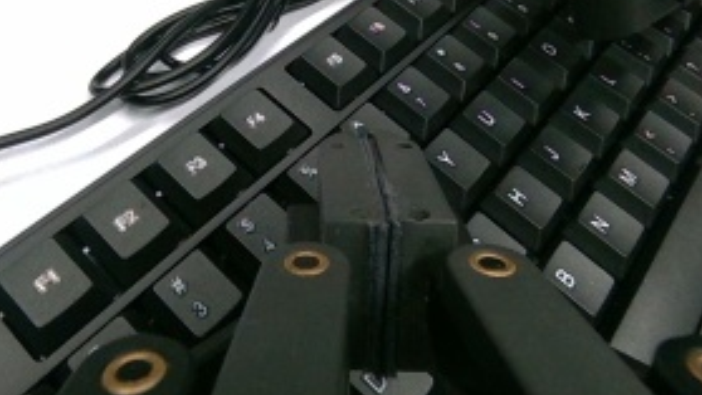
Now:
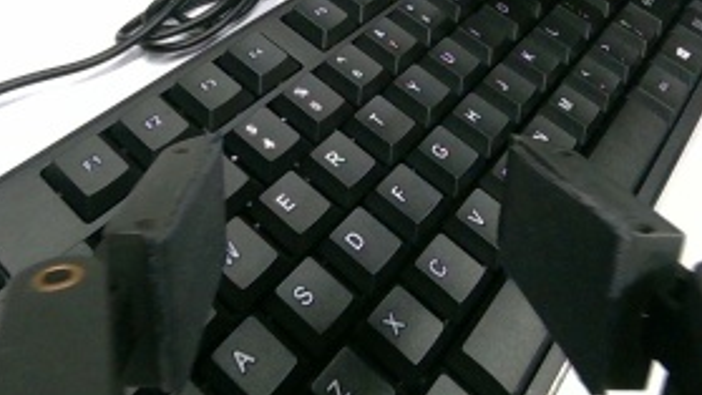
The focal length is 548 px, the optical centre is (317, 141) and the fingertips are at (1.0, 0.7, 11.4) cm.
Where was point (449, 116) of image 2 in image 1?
[488, 198]
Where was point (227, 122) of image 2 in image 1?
[216, 214]
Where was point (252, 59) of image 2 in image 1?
[250, 127]
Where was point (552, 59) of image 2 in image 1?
[609, 116]
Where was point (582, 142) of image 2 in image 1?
[649, 227]
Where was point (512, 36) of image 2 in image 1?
[560, 86]
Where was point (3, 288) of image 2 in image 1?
out of view
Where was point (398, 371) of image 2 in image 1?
out of view
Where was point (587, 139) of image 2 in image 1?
[655, 223]
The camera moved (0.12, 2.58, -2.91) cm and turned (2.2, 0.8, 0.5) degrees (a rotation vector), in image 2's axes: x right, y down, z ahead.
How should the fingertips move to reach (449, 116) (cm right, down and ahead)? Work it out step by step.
In image 1: (488, 198)
Lens distortion: small
Corrected for the turn = (488, 198) rotated by (-2.2, -0.8, -0.5) degrees = (481, 218)
Shift in y = 218 − 116 = 102 px
Pixels from centre = 218 − 141 = 77 px
Depth = (focal length × move down − pixels from centre × move ahead) ÷ shift = (548 × 2.58 − 77 × (-2.91)) ÷ 102 = (1413.84 − (-224.07)) ÷ 102 = 1637.91 ÷ 102 = 16.1 cm
Right of the camera = (x − centre x) × depth ÷ focal length = (449 − 317) × 16.1 ÷ 548 = 3.9 cm
Down from the camera = (y − centre y) × depth ÷ focal length = (116 − 141) × 16.1 ÷ 548 = -0.7 cm
From the fingertips = (right, down, depth) − fingertips = (3.9, -0.7, 16.1) − (1.0, 0.7, 11.4) = (2.9, -1.4, 4.7) cm
Between the fingers? no
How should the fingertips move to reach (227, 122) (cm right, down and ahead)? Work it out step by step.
In image 1: (216, 214)
Lens distortion: small
Corrected for the turn = (216, 214) rotated by (-2.2, -0.8, -0.5) degrees = (208, 237)
Shift in y = 237 − 122 = 115 px
Pixels from centre = 237 − 141 = 96 px
Depth = (focal length × move down − pixels from centre × move ahead) ÷ shift = (548 × 2.58 − 96 × (-2.91)) ÷ 115 = (1413.84 − (-279.36)) ÷ 115 = 1693.2 ÷ 115 = 14.7 cm
Right of the camera = (x − centre x) × depth ÷ focal length = (227 − 317) × 14.7 ÷ 548 = -2.4 cm
Down from the camera = (y − centre y) × depth ÷ focal length = (122 − 141) × 14.7 ÷ 548 = -0.5 cm
From the fingertips = (right, down, depth) − fingertips = (-2.4, -0.5, 14.7) − (1.0, 0.7, 11.4) = (-3.4, -1.2, 3.3) cm
Between the fingers? no
